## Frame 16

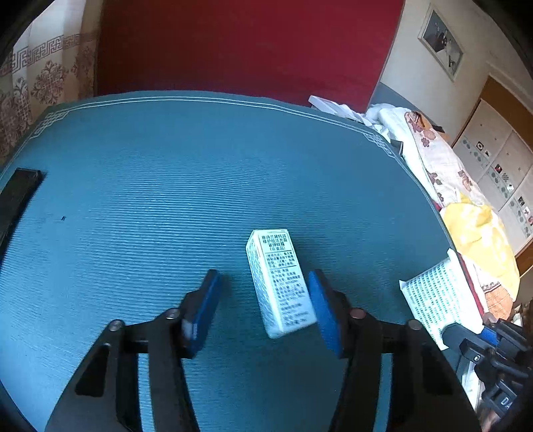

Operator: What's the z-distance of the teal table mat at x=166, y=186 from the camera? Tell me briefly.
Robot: Somewhere near 15.3 cm.
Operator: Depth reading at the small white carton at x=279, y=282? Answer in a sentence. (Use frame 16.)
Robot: It's 10.5 cm away.
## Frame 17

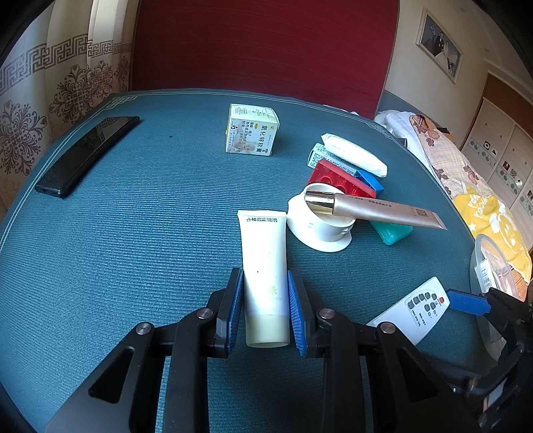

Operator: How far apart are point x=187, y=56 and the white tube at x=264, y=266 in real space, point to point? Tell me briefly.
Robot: Looks like 105.9 cm.
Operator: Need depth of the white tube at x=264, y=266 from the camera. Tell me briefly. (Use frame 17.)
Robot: Somewhere near 11.5 cm.
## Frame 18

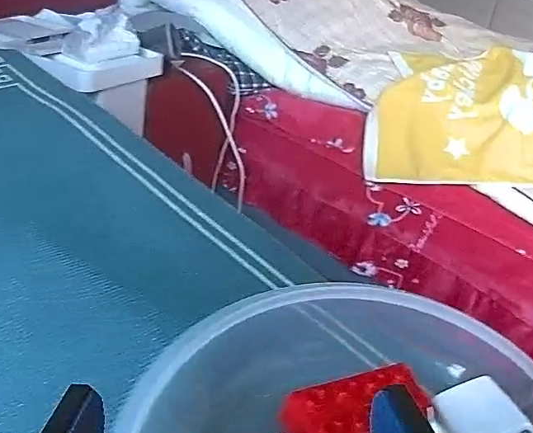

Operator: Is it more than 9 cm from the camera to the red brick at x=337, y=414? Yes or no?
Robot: yes
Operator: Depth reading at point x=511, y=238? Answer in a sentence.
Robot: That's 108.6 cm.
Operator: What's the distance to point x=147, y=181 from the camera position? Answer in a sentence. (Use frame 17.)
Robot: The camera is 17.1 cm from point x=147, y=181.
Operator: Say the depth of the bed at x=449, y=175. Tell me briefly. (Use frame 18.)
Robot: Maybe 117.2 cm.
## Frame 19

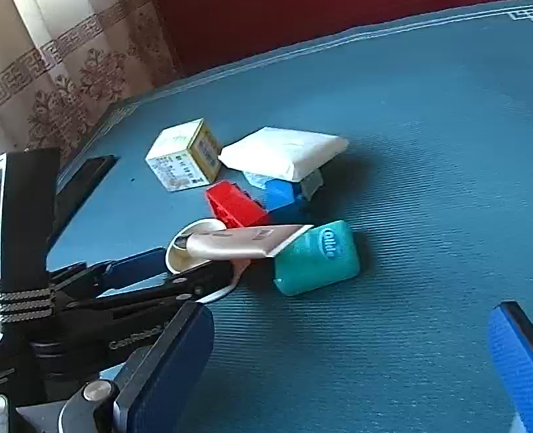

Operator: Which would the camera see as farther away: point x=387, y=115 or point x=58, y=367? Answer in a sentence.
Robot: That's point x=387, y=115.
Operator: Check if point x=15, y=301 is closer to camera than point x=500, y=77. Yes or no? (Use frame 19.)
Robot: yes
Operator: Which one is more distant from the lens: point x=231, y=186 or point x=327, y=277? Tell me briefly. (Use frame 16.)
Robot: point x=231, y=186
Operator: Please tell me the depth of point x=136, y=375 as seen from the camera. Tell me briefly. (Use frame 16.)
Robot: Roughly 4.7 cm from the viewpoint.
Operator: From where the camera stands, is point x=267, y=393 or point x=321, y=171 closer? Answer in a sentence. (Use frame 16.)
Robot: It looks like point x=267, y=393 is nearer.
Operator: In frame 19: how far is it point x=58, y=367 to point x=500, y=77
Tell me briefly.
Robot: approx 39.9 cm
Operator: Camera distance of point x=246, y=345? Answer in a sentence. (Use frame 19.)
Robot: That's 23.1 cm.
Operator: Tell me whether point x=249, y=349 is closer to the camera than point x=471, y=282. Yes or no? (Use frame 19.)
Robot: no
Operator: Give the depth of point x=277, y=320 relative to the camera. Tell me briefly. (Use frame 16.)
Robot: Estimated at 9.5 cm.
